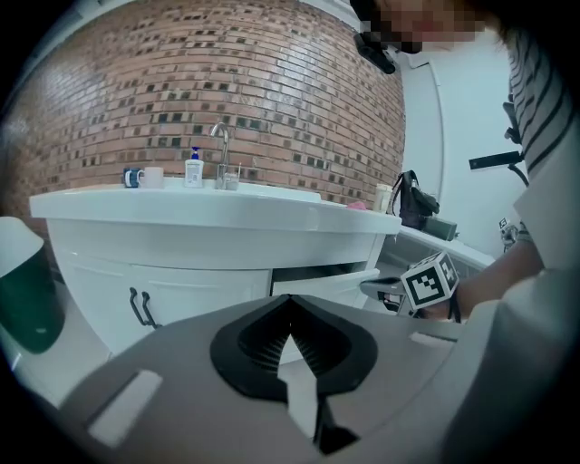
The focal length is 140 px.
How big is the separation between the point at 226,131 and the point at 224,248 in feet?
1.604

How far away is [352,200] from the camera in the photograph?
2.939ft

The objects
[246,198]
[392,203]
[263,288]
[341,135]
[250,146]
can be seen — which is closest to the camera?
[246,198]

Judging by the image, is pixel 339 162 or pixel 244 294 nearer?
pixel 244 294

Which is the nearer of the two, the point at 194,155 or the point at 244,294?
the point at 244,294

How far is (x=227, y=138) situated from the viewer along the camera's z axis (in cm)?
46.4

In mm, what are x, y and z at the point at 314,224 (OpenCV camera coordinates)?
(40, -11, 230)

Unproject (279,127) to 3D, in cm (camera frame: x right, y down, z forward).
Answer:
(-5.4, -52.1, 59.2)

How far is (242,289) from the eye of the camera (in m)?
0.265

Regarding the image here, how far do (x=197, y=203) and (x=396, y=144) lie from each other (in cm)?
146.7

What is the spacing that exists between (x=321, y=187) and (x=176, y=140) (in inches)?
31.20

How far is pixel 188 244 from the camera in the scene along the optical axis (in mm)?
202

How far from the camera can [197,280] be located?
22.6cm

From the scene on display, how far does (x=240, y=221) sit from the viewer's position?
0.189m

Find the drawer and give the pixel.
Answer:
[325, 275]

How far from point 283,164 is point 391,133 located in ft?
3.301

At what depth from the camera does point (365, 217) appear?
10.50 inches

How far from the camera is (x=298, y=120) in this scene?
0.610 m
